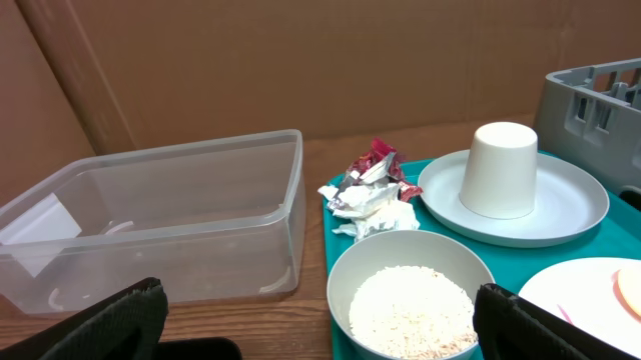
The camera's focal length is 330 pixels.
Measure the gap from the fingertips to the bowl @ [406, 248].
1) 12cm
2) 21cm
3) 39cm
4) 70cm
2) 21cm
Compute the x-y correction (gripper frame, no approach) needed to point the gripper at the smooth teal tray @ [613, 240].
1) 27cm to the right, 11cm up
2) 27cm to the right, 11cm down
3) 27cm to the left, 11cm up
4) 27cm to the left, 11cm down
2) 27cm to the right, 11cm down
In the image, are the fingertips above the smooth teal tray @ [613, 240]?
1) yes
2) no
2) no
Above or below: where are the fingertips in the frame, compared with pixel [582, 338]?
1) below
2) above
2) above
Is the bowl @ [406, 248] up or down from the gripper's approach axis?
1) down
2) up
1) down
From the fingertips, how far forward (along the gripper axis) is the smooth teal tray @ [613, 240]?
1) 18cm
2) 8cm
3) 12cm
1) 18cm
